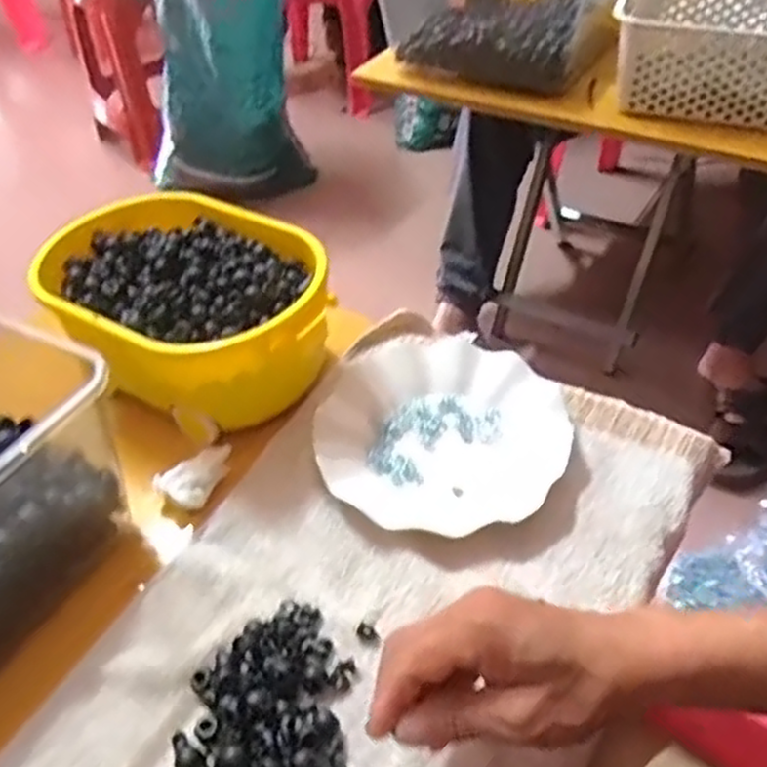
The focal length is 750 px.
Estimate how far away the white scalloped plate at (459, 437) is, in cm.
55.9
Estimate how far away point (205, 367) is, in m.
0.555
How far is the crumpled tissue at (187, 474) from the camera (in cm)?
53.6
